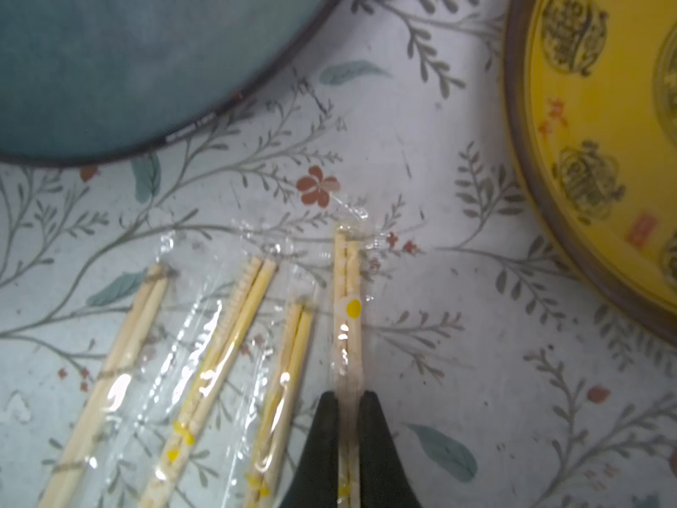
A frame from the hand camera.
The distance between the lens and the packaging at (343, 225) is 100 mm.
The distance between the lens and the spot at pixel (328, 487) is 62 mm.
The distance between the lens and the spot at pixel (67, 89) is 97 mm.
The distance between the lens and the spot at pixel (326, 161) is 101 mm.
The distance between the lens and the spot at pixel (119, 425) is 111 mm.
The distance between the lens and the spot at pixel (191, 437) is 108 mm.
